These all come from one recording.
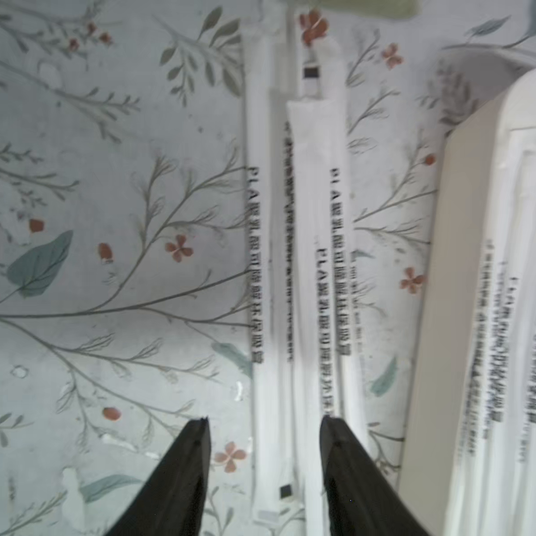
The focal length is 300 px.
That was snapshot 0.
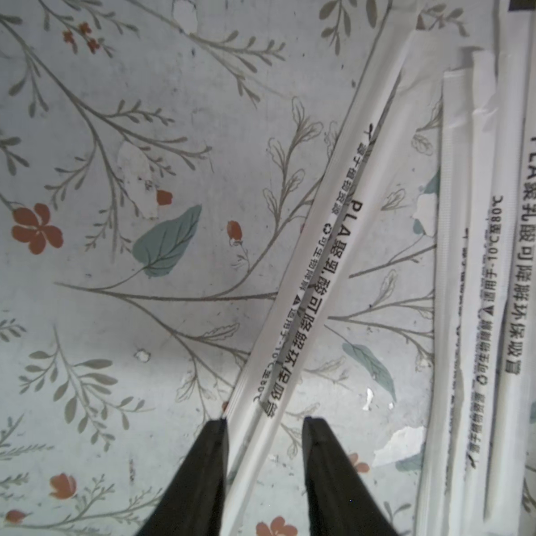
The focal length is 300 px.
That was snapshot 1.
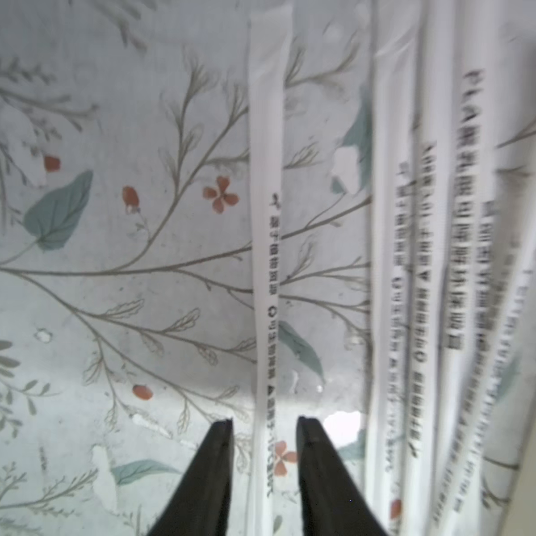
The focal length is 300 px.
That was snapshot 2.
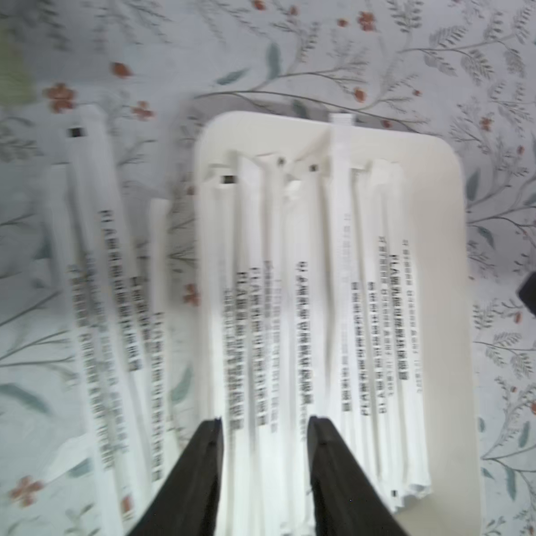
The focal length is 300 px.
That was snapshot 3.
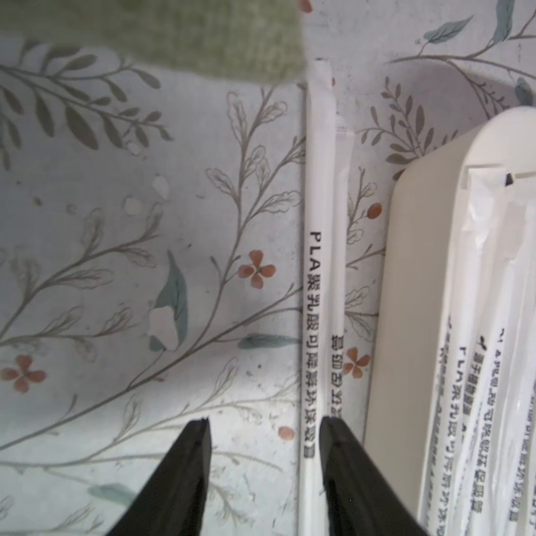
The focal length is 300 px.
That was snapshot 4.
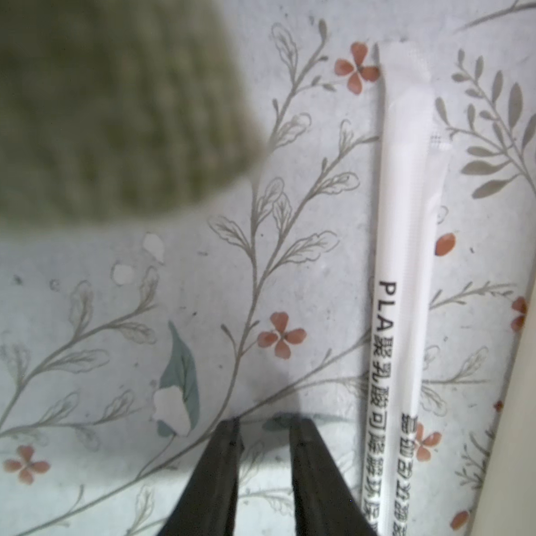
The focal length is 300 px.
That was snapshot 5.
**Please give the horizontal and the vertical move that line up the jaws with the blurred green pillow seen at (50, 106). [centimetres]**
left by 5.4 cm, up by 8.7 cm

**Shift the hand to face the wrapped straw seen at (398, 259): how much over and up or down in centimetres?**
right by 3.7 cm, up by 4.9 cm

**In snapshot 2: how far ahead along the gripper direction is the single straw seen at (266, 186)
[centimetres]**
~4.3 cm

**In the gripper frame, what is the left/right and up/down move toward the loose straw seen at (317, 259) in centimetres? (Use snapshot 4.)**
right by 1.8 cm, up by 3.6 cm

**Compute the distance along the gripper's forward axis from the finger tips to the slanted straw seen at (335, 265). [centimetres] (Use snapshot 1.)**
~4.4 cm

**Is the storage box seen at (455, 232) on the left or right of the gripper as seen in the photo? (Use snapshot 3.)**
right

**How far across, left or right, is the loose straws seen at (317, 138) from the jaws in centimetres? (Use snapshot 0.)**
right by 2.1 cm

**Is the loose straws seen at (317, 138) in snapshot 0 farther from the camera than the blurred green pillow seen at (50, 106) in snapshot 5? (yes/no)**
yes

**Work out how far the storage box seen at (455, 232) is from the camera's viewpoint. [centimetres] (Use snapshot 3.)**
~20.7 cm

